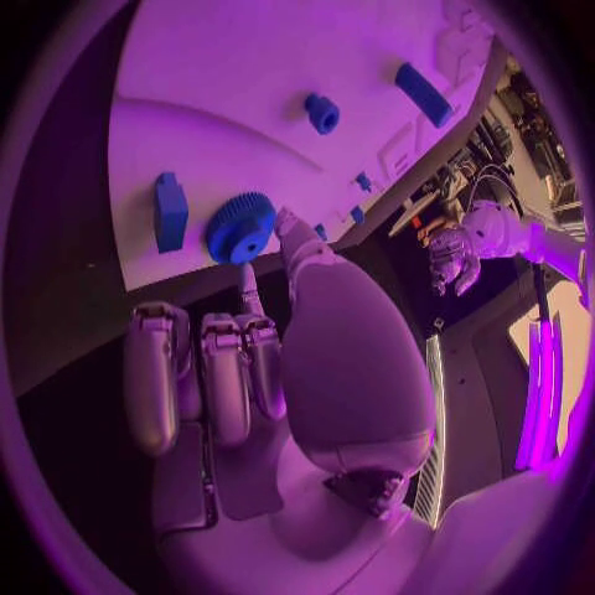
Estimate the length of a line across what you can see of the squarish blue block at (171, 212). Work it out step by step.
Real size ≈ 3.0 cm
Endpoints: (171, 172), (171, 251)
Size in pixels = 251 − 172 = 79 px
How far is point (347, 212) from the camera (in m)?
0.260
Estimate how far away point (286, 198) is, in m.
0.138
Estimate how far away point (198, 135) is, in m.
0.052
